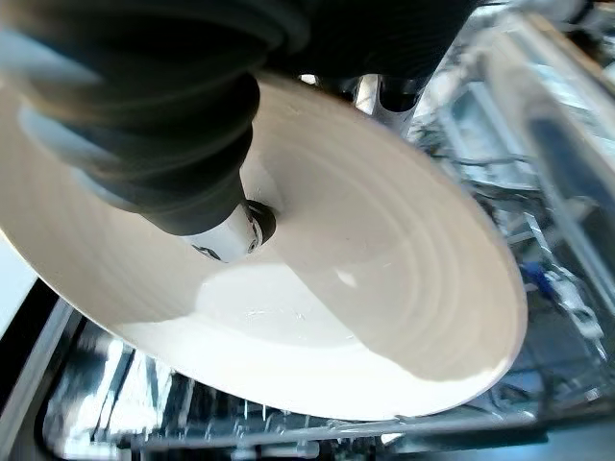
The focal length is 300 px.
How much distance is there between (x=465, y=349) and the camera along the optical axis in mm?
130

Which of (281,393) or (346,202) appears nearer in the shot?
(346,202)

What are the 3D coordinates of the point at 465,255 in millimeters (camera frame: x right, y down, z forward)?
(52, 4, 93)

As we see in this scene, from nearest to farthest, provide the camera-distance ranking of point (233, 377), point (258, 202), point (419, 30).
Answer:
1. point (419, 30)
2. point (258, 202)
3. point (233, 377)

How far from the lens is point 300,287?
0.181 meters

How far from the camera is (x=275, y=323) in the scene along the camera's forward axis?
20.8 centimetres

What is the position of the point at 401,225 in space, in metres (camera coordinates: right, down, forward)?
(0.035, -0.006, 0.100)

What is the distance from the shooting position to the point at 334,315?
0.185m

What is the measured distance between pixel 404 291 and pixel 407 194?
0.073m

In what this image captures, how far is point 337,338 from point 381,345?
29 mm

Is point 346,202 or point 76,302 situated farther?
point 76,302

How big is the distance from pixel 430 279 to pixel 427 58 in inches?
2.92

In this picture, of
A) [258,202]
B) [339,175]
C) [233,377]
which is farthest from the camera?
[233,377]

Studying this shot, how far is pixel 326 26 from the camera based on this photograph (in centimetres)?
6.5

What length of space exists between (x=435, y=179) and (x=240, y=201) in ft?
0.177

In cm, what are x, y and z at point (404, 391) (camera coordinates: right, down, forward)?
(6.6, 8.9, 18.2)

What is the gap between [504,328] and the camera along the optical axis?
0.114m

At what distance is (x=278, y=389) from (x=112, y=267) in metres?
0.137

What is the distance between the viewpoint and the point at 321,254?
0.158 metres

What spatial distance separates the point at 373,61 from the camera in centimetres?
7.6

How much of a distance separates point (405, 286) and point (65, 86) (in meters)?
0.133

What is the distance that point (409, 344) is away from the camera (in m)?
0.168
